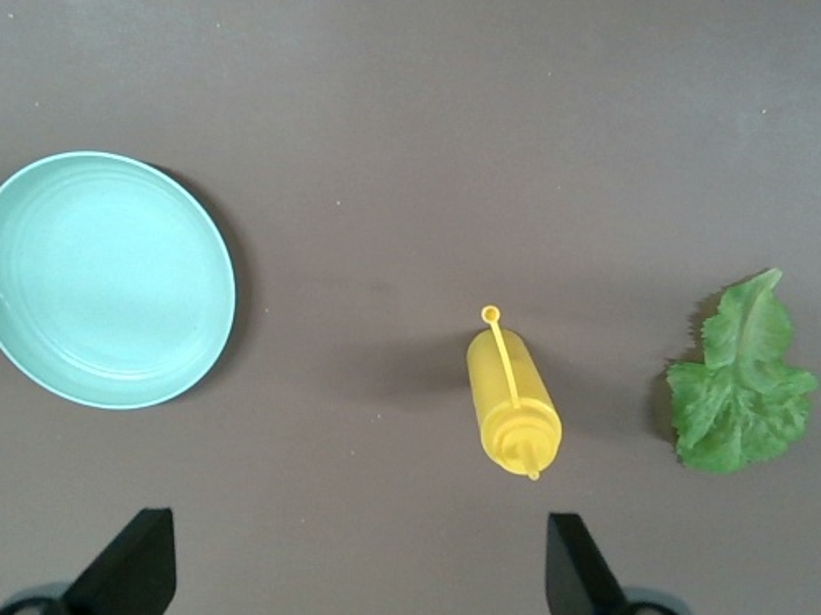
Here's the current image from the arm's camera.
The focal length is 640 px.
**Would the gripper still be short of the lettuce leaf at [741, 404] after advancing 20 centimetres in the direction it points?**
Yes

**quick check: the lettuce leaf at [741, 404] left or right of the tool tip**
Right

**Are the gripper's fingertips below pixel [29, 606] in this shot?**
No

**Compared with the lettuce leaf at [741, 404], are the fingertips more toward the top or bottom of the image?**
Bottom

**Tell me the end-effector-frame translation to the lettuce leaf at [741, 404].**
28.1 centimetres to the right; 6.6 centimetres down; 33.4 centimetres forward

